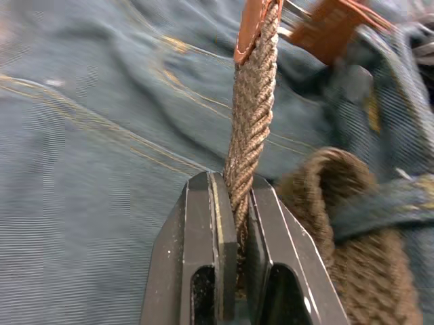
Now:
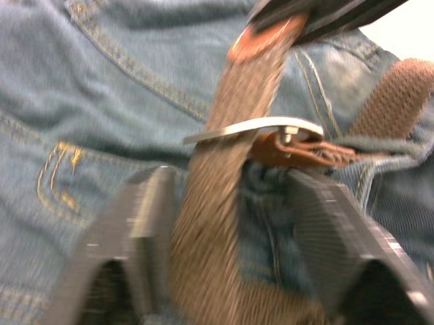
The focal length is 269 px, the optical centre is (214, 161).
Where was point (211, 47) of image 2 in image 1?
out of view
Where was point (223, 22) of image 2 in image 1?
out of view
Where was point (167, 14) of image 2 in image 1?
out of view
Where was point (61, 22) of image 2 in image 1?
out of view
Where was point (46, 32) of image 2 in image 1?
out of view
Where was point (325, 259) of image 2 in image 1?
on the gripper
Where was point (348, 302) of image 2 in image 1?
on the gripper
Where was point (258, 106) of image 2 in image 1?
moved
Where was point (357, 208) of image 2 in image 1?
on the gripper
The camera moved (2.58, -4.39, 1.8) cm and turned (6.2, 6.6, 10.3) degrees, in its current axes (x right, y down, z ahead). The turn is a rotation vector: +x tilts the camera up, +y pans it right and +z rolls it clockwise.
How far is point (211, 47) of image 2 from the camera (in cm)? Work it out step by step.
Match in image 1: out of view, so can't triangulate
Depth ≈ 19.8 cm
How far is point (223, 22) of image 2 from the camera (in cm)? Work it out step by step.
Match in image 1: out of view, so can't triangulate
Depth ≈ 21.5 cm
